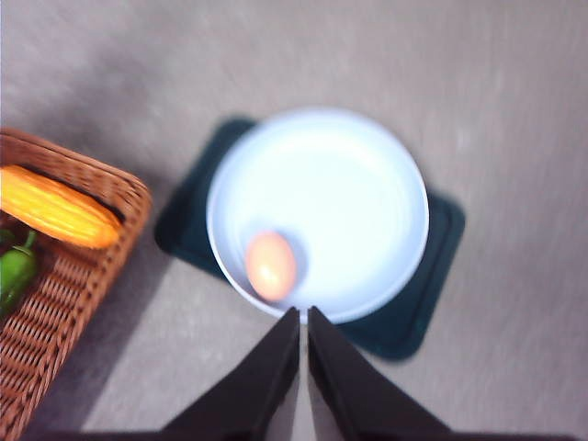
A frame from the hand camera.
To get to the plate at [319, 176], must the basket at [39, 334] move right or left in the picture?
Answer: Right
In the frame, is the egg at [270, 262] to the right or to the left of the basket at [39, 334]?
Answer: Right
Is the width of the egg at [270, 262] under 3 inches? (Y/N)
Answer: Y
